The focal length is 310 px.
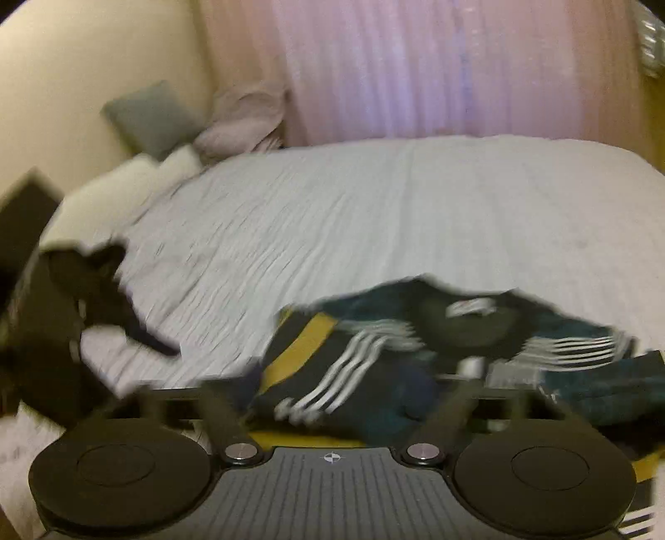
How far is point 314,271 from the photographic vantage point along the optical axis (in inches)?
16.90

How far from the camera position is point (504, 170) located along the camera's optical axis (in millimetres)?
576

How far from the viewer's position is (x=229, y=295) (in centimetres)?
43.2

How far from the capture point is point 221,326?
0.38 metres

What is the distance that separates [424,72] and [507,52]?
0.47 m

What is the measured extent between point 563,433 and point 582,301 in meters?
0.32

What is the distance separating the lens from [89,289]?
12.8cm

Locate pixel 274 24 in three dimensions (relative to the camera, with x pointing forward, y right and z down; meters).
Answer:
(1.299, -0.309, -1.504)

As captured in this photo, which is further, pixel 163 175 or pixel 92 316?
pixel 163 175

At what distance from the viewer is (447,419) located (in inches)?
2.70

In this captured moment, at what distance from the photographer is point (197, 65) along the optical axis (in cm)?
153.8

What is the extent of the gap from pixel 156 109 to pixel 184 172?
15.95 inches

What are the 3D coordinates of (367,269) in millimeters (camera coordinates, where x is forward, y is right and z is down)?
(407, 51, -22)

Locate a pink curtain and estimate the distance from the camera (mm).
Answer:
(437,70), 1236 mm

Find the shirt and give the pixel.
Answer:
(374,366)

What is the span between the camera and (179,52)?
4.496 feet

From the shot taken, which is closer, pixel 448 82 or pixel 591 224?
pixel 591 224

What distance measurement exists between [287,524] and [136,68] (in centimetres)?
187.5

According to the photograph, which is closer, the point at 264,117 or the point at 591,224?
the point at 591,224

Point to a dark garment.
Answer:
(104, 299)
